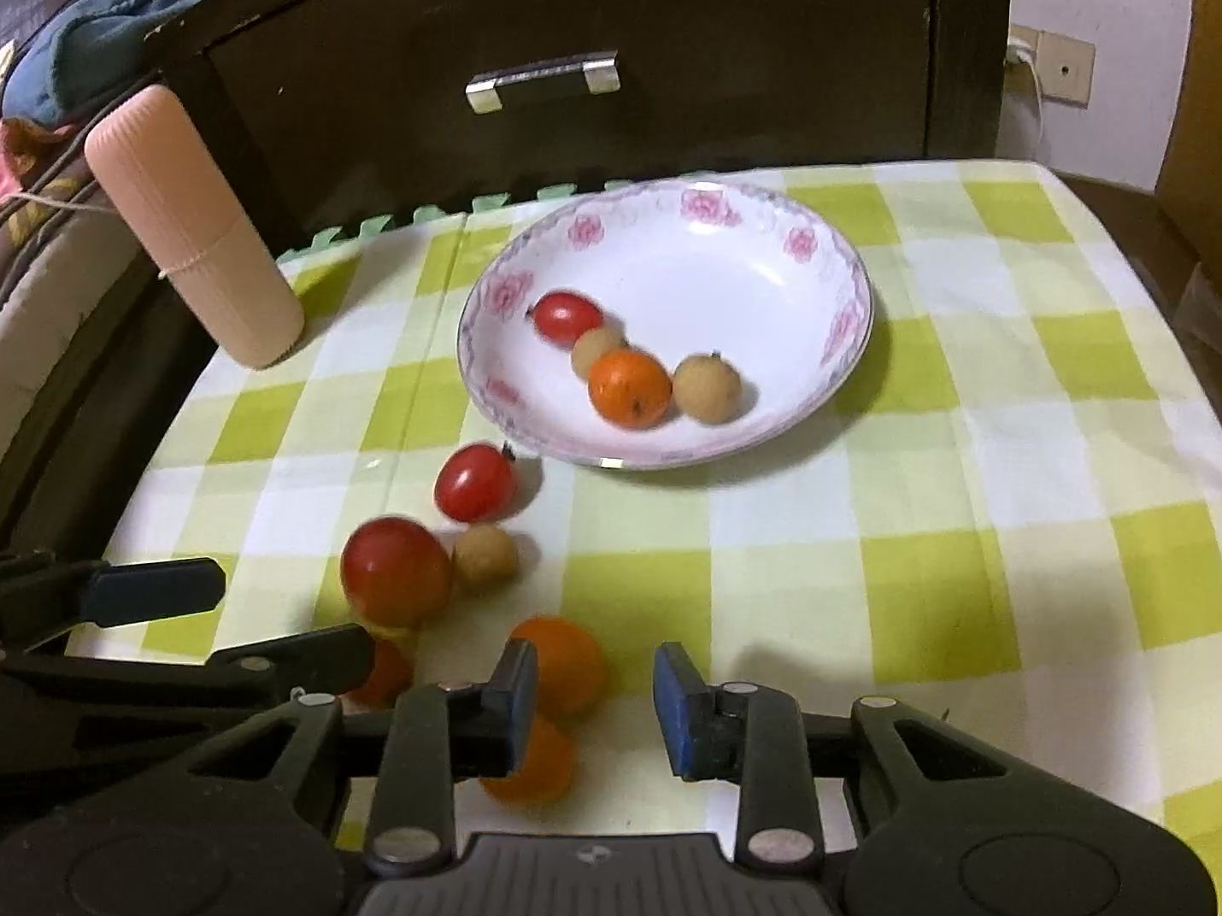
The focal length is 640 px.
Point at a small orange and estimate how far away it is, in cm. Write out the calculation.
Position in the image: (627, 384)
Edges: (588, 388), (672, 388)
Apparent size = 672 - 588 = 84 px
True size ≈ 3.3 cm
Distance = focal length × true size / apparent size = 640 × 3.3 / 84 = 25.1 cm
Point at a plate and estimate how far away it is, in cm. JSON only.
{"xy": [737, 272], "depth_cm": 29.4}
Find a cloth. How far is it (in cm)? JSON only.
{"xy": [1012, 534], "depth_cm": 20.4}
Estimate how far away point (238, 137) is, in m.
0.354
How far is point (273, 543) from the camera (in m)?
0.280
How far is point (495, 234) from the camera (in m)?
0.367
